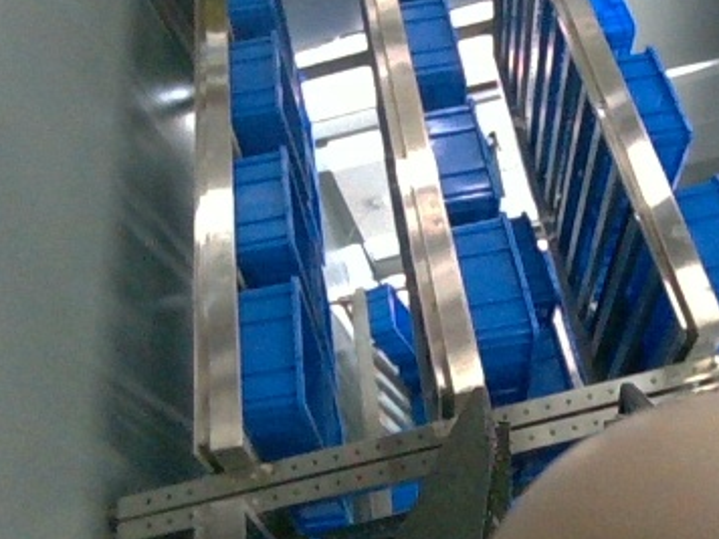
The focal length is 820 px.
Along the camera's depth axis, how much farther is the point at (297, 332) than the point at (459, 479)?
192 cm farther.
Along the camera's depth axis, how much farther is the point at (451, 342) than the point at (669, 412)?
174 cm farther.
What distance is the point at (667, 231) from the camera at?
I'd estimate 186 cm.
Straight-line distance, the point at (667, 231) to the point at (669, 412)?
Just about 191 cm.
